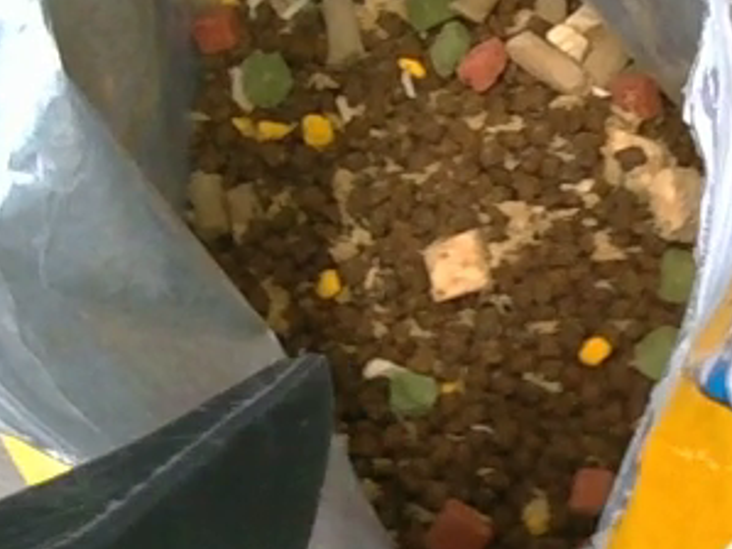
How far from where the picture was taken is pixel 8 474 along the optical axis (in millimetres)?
487

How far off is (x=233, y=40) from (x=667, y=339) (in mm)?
172

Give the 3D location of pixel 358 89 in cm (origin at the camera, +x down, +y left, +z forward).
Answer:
(-5.8, 0.1, 33.9)

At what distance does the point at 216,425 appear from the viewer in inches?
4.91

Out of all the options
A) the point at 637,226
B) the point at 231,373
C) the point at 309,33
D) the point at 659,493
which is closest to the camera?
the point at 659,493

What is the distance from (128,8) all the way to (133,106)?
2.1cm

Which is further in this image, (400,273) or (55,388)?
(400,273)

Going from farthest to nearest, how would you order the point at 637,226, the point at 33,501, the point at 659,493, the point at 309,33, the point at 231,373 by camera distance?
the point at 309,33 > the point at 637,226 > the point at 231,373 > the point at 659,493 > the point at 33,501

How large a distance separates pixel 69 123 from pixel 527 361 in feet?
0.48

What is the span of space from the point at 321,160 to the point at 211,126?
0.04 meters

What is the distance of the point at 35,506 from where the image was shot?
0.10m

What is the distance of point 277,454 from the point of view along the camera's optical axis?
137mm

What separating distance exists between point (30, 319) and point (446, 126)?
0.15 meters

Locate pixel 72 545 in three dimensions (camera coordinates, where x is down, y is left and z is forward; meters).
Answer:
(0.022, 0.023, 0.091)

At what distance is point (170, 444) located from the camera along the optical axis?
0.391 ft

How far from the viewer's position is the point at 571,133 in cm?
31.4

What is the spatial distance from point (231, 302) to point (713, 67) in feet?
0.48

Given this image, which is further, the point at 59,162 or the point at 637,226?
the point at 637,226

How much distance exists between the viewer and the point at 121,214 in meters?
0.23

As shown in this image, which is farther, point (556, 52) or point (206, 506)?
point (556, 52)

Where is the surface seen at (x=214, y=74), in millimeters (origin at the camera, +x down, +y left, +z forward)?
(-65, 46, 361)

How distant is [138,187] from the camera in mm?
230

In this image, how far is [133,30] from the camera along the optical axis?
0.25 metres
